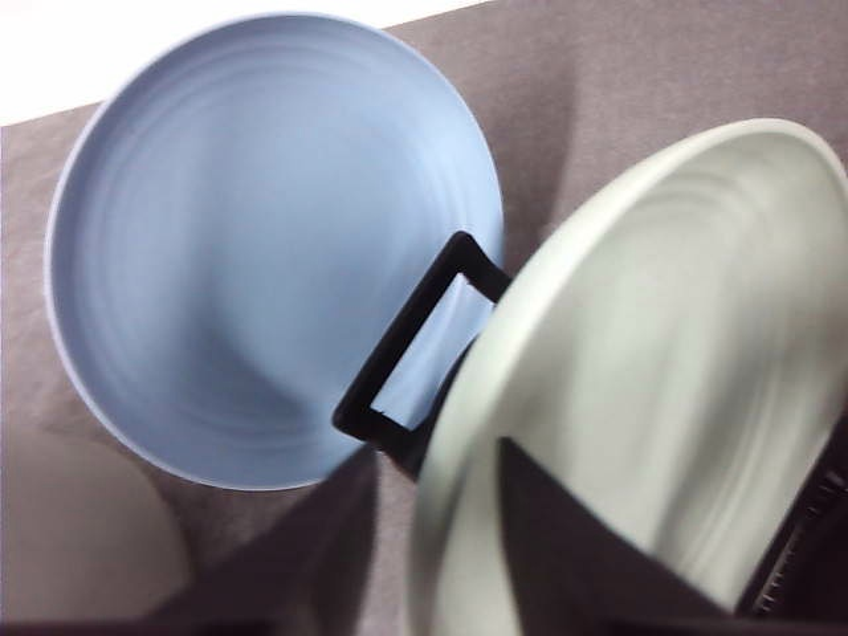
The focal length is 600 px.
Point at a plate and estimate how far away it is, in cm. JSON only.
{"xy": [257, 202], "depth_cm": 25.3}
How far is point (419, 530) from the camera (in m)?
0.108
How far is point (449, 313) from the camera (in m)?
0.305
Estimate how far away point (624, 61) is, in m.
0.366
